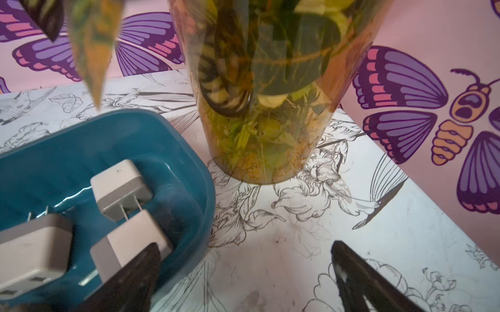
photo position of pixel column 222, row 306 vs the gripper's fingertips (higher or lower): Lower.
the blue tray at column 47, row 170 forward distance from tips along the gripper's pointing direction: 0.081 meters.
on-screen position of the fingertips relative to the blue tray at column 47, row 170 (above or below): Below.
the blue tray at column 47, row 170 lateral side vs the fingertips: Left.
